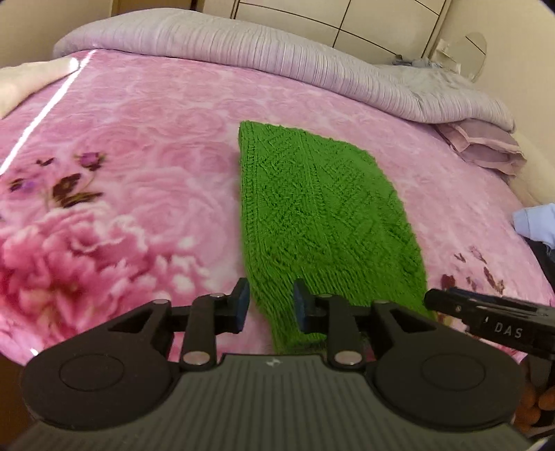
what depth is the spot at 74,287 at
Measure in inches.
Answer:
6.3 inches
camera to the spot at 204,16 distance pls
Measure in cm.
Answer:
77.7 centimetres
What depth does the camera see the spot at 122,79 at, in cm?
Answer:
49.6 centimetres
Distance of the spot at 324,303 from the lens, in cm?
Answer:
9.9 centimetres
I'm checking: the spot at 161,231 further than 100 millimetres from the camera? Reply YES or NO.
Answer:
YES
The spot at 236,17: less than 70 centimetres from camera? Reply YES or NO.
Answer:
NO
